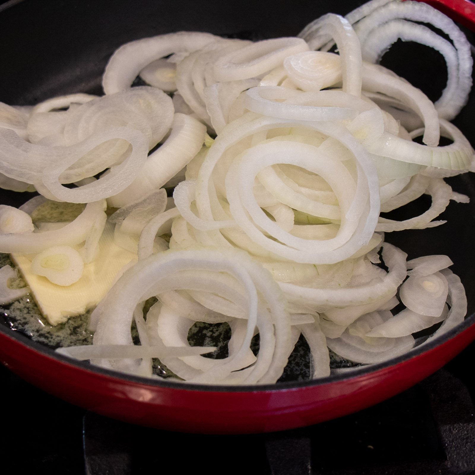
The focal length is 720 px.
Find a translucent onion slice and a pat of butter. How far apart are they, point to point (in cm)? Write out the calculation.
Translucent onion slice: pixel (209, 261), depth ≈ 29.2 cm
Pat of butter: pixel (80, 289), depth ≈ 32.1 cm
Difference in the image plane ≈ 6.0 cm
Depth difference = 32.1 - 29.2 = 2.9 cm
Total distance = √(difference in the image plane² + depth difference²) = √(6.0² + 2.9²) = 6.7 cm
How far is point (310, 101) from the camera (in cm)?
32.8
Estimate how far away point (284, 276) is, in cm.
30.8
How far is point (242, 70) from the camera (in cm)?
36.3
